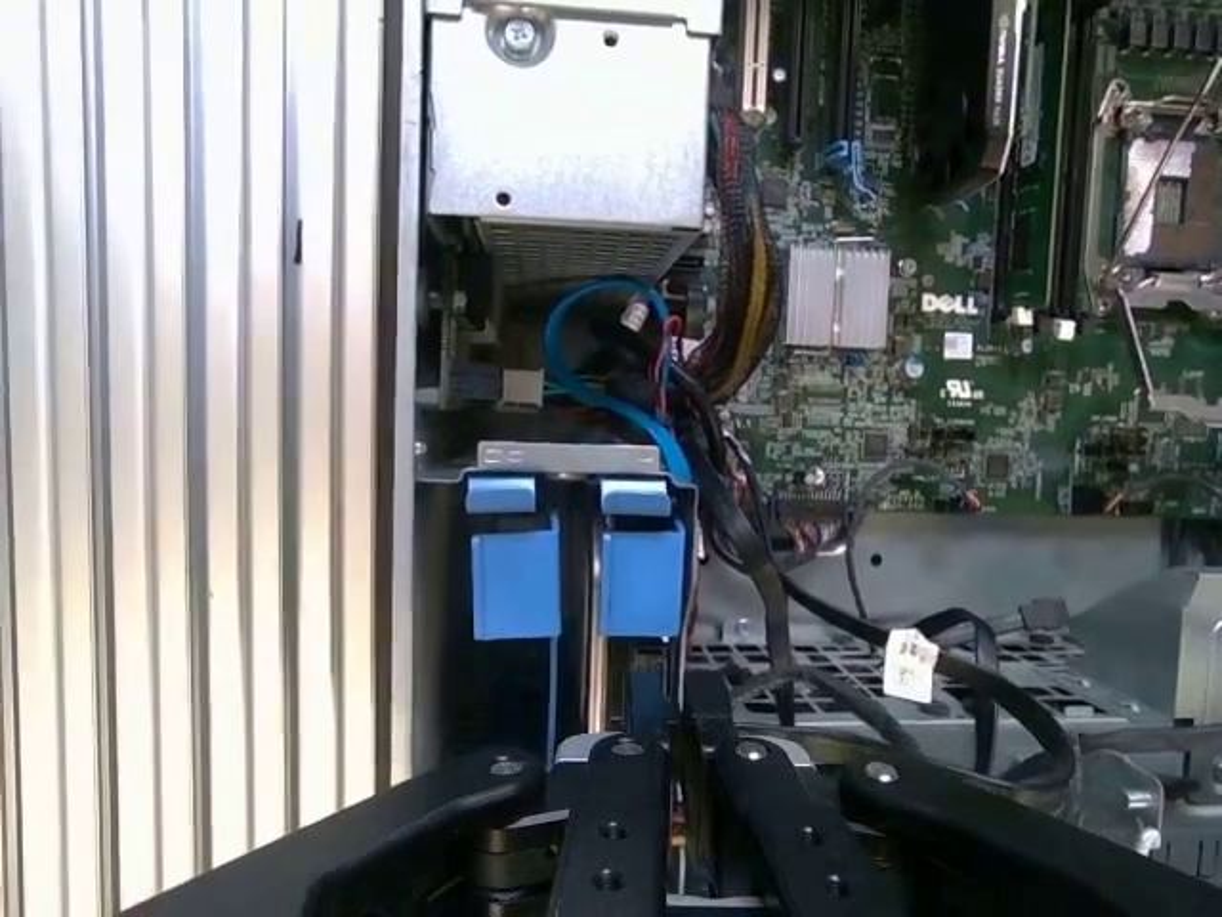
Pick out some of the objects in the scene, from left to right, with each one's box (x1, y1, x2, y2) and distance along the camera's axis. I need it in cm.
- corrugated metal panel: [0, 0, 382, 917]; 31.8 cm
- silver metal power supply: [426, 0, 722, 285]; 16.8 cm
- blue plastic drive latch: [466, 476, 561, 640]; 18.3 cm
- blue cable: [544, 279, 693, 483]; 24.5 cm
- blue plastic drive latch: [600, 480, 689, 638]; 18.6 cm
- black cable: [689, 449, 916, 749]; 22.0 cm
- black cable: [691, 111, 752, 392]; 25.4 cm
- green motherboard: [731, 0, 1222, 514]; 33.3 cm
- black cable: [783, 577, 1077, 791]; 23.0 cm
- silver heatsink: [785, 241, 892, 350]; 31.7 cm
- blue cable: [821, 139, 876, 203]; 30.3 cm
- black cable: [844, 458, 974, 621]; 33.0 cm
- black cable: [915, 608, 999, 776]; 25.8 cm
- black cable: [1002, 724, 1222, 781]; 23.1 cm
- black cable: [1121, 474, 1222, 501]; 34.5 cm

